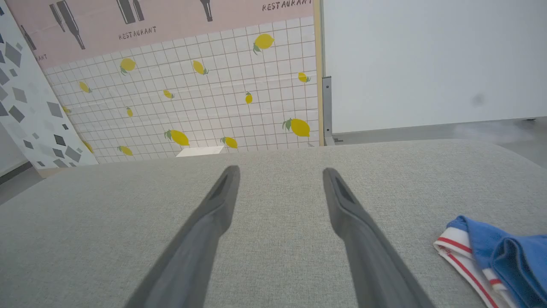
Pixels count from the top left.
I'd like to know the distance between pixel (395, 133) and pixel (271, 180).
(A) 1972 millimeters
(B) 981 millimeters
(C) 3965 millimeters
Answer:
(B)
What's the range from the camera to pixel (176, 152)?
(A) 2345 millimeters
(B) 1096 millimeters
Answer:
(B)
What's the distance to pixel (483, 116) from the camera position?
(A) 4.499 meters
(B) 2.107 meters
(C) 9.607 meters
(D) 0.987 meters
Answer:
(D)
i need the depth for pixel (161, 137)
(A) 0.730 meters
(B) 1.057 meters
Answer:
(B)
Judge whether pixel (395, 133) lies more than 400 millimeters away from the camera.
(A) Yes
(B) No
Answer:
(A)
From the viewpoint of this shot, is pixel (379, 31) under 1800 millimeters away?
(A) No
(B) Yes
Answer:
(B)
